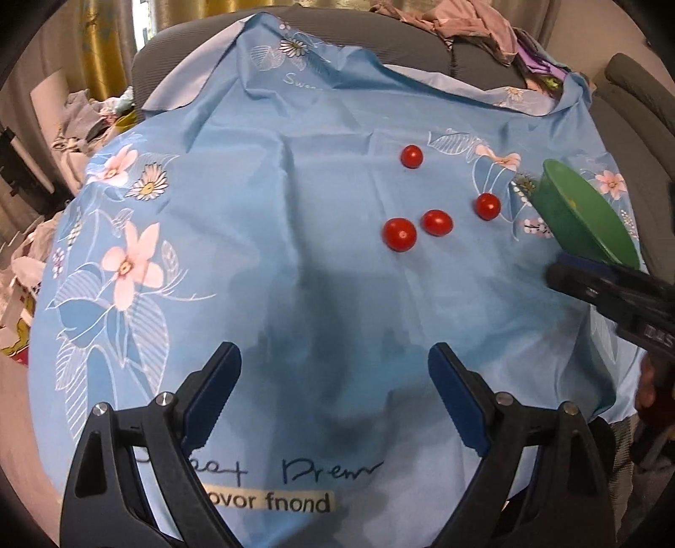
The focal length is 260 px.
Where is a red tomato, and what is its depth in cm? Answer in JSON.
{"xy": [399, 235], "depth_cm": 20.6}
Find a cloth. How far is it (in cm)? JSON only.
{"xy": [233, 217], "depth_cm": 21.3}
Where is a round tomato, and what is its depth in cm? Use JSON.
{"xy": [488, 206], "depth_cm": 24.3}
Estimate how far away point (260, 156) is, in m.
0.23
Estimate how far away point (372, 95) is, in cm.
42.6
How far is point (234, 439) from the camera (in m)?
0.13
